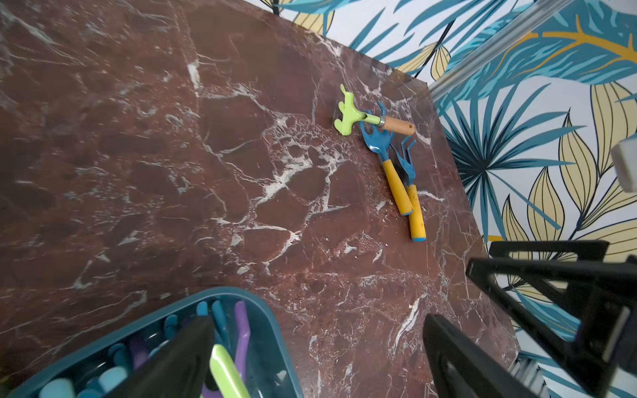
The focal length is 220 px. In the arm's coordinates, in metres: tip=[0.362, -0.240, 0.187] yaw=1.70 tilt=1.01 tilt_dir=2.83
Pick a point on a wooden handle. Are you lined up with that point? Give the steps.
Wooden handle: at (403, 127)
Where the gripper would land, going straight down: (239, 312)
Offset right in the image ≈ 0.279 m
Offset up in the image ≈ 0.302 m
Image right, in the arm's axes = (cos(yaw), sin(yaw)) = (cos(1.70), sin(1.70)) = (-0.129, 0.992)
Image up, in the arm's axes = (-sin(yaw), cos(yaw)) = (-0.992, -0.129)
Move = offset right * image right + offset up * image up = 0.279 * (-0.129, 0.992) + 0.302 * (-0.992, -0.129) = (-0.336, 0.238) m
Goal = tip + move = (0.362, -0.240) + (-0.336, 0.238) = (0.026, -0.002) m
Length of the move = sqrt((-0.336)^2 + 0.238^2) = 0.412 m
Lined up (within 0.02 m)? 0.412 >= 0.02, so no
